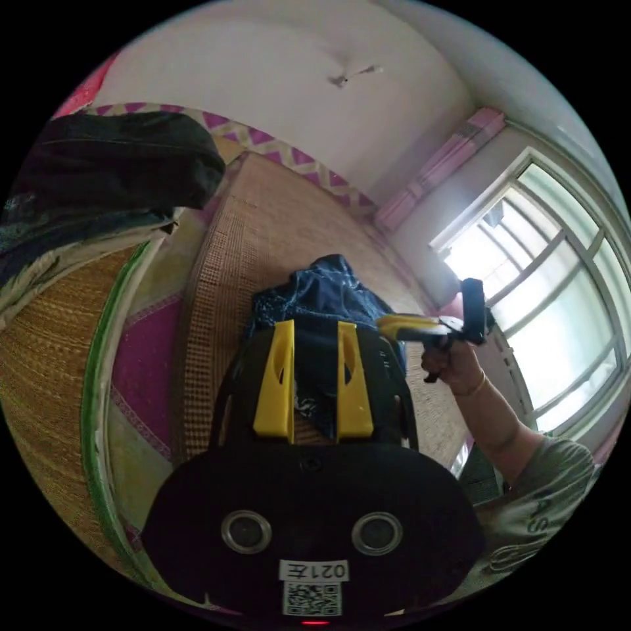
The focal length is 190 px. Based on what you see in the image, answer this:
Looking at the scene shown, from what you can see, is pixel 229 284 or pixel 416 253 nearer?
pixel 229 284

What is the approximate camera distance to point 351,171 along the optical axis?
1305mm

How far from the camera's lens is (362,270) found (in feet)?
2.329

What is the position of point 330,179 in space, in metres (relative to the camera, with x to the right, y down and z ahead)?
(0.112, -1.242, 1.336)

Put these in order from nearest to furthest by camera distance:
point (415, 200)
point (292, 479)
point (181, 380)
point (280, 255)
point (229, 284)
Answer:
point (292, 479)
point (181, 380)
point (229, 284)
point (280, 255)
point (415, 200)

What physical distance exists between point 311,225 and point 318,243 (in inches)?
5.08

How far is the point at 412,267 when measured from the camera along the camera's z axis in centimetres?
142.4

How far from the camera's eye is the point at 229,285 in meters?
0.295

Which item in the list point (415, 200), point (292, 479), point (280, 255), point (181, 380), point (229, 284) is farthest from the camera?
point (415, 200)

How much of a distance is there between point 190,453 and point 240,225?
468mm

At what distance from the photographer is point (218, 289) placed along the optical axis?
0.278 metres

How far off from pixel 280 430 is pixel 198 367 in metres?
0.201

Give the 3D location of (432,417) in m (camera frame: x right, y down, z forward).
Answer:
(0.359, 0.298, 0.468)

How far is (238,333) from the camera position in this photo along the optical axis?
0.263 meters

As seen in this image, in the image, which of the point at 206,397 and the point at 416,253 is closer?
the point at 206,397

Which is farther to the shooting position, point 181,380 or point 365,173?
point 365,173

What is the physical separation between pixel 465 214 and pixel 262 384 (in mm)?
1840

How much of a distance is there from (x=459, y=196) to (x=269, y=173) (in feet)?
4.956

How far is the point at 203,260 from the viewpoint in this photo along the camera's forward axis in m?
0.290

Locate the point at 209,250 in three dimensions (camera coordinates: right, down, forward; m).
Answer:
(-0.211, -0.139, 0.308)

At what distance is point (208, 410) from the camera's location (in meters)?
0.184

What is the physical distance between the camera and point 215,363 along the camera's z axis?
22.1 centimetres

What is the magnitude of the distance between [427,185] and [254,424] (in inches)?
77.42
